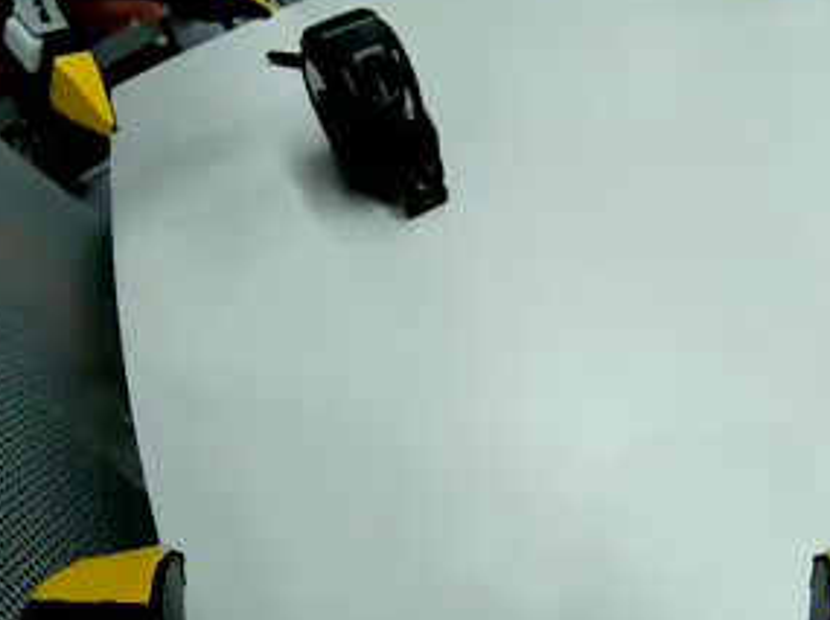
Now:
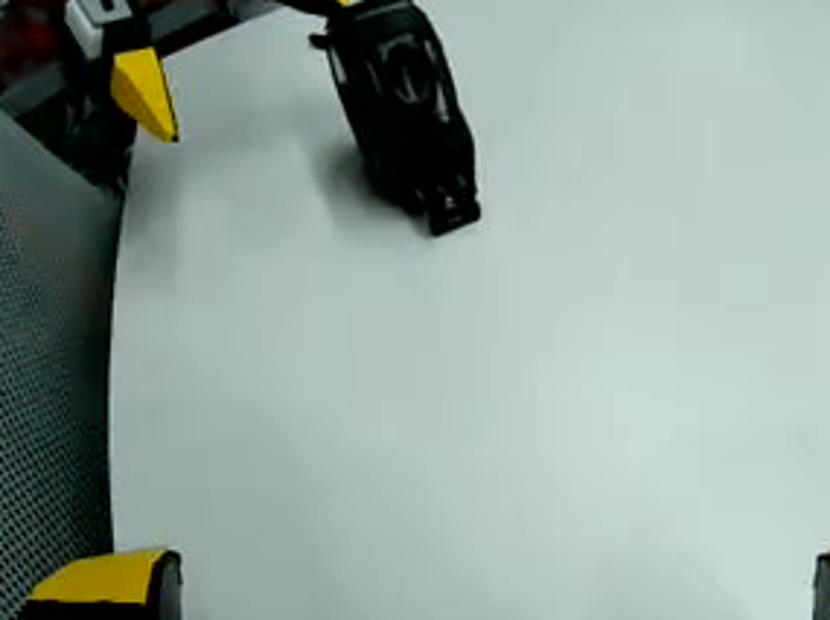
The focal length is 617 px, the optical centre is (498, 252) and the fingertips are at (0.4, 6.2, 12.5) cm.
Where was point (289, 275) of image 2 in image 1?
[282, 261]
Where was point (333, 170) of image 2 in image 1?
[308, 168]
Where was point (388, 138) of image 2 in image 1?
[360, 136]
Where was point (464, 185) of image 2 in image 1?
[433, 173]
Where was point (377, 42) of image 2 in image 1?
[351, 52]
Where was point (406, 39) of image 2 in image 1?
[376, 49]
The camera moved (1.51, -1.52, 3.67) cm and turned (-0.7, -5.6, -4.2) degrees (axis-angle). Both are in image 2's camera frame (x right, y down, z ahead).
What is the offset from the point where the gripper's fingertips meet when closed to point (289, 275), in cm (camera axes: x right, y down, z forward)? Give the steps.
Match in image 1: (282, 261)
Lens distortion: small
Corrected for the turn = (282, 261) rotated by (0.7, 5.6, 4.2) degrees = (348, 240)
Disparity in x = 348 - 289 = 59 px
Pixels from centre = 348 - 498 = -150 px
Depth = (focal length × move right - pixels from centre × move ahead) / disparity = (617 × 1.51 - (-150) × 3.67) / 59 = (931.67 - (-550.5)) / 59 = 1482.17 / 59 = 25.1 cm
Right of the camera ≈ -8.9 cm
Down from the camera ≈ 1.0 cm
From the fingertips = (right, down, depth) - fingertips = (-8.9, 1.0, 25.1) - (0.4, 6.2, 12.5) = (-9.3, -5.2, 12.6) cm
Between the fingers? no
